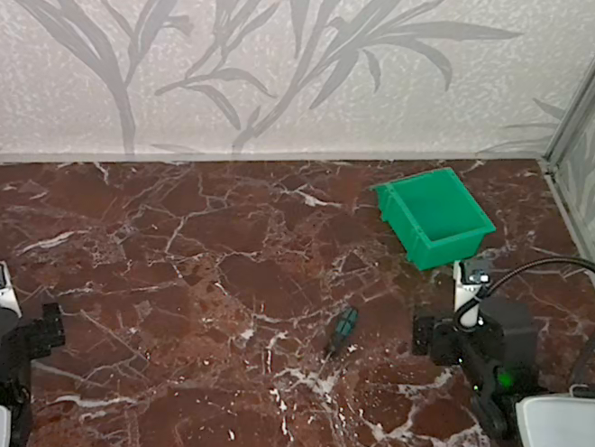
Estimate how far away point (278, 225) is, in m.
1.139
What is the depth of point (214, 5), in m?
1.042
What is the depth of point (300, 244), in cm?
111.8
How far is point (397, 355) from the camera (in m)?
0.986
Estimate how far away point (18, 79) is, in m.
1.142
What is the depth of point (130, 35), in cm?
107.9
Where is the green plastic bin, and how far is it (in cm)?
(433, 217), 105.2 cm
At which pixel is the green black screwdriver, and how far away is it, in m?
(349, 322), 0.997 m
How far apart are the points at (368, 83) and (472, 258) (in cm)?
34.8
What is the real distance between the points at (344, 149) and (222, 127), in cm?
24.2
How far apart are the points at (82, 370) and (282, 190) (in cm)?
47.1
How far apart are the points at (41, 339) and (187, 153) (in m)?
0.518
